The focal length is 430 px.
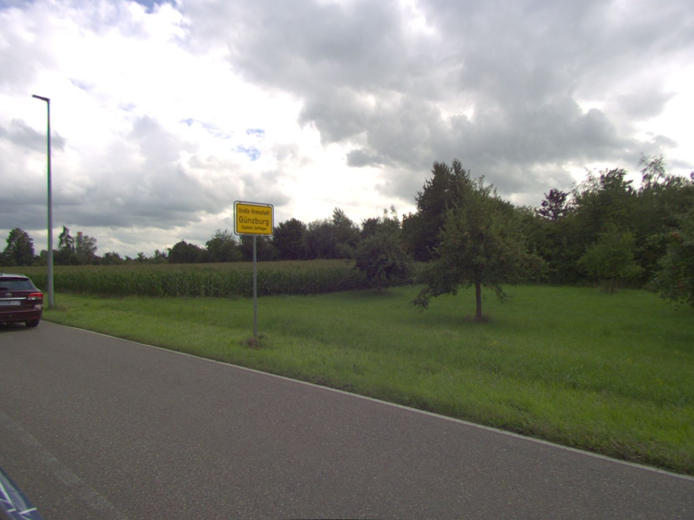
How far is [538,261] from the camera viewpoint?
1485cm

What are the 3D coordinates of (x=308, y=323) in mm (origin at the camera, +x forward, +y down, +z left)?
(12239, 1746, 1086)

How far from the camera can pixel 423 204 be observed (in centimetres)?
5556

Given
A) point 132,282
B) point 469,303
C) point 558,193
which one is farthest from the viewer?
point 558,193

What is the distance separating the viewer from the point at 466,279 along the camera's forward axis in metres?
16.0

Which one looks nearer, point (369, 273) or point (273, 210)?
point (273, 210)

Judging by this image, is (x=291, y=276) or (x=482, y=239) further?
(x=291, y=276)

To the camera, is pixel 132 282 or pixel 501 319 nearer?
pixel 501 319

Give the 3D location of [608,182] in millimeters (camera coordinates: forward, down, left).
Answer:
(41454, -7097, -24686)

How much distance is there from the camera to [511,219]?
17833 mm

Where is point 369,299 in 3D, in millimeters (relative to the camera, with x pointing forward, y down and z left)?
(29678, 2634, -1536)

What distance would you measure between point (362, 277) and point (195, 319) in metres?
20.8

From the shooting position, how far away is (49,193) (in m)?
16.4

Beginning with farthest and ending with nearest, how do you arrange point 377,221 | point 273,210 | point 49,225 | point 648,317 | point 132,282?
point 377,221, point 132,282, point 648,317, point 49,225, point 273,210

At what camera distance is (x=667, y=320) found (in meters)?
17.4

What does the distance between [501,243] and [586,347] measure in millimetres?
5930

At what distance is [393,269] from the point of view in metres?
32.9

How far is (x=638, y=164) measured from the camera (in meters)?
38.5

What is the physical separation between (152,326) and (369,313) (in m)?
10.9

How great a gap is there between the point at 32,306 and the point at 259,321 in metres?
5.52

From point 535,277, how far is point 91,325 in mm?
15349

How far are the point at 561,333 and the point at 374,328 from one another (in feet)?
19.0

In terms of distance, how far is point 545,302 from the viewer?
996 inches
